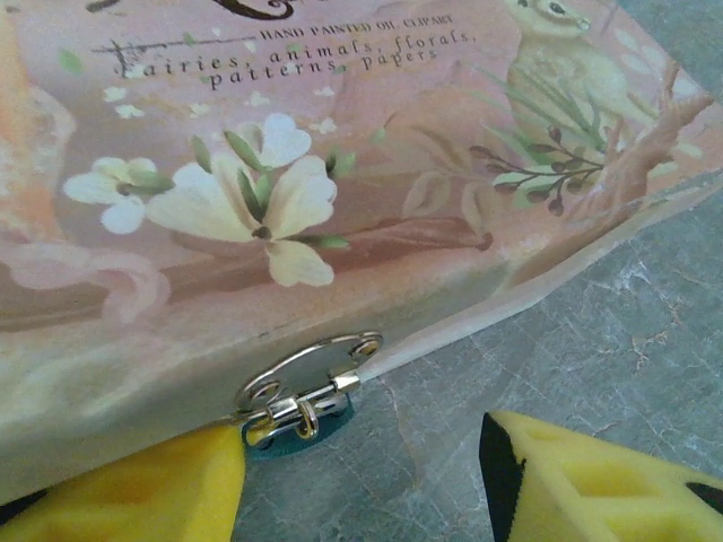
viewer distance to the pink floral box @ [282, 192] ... 0.068 m
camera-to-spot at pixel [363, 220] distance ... 0.070 m
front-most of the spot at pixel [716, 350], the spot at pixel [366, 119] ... the spot at pixel [366, 119]
